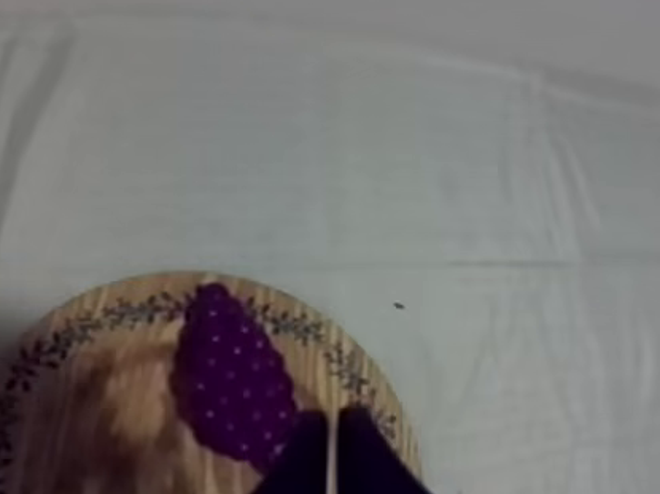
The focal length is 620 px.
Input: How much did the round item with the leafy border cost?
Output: Can't tell from the photo
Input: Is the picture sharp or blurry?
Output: Somewhat blurry
Input: Depth reading at the spot at (551, 189)?
Output: Roughly 598 mm.
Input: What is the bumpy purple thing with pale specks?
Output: It looks like a toy bunch of grapes
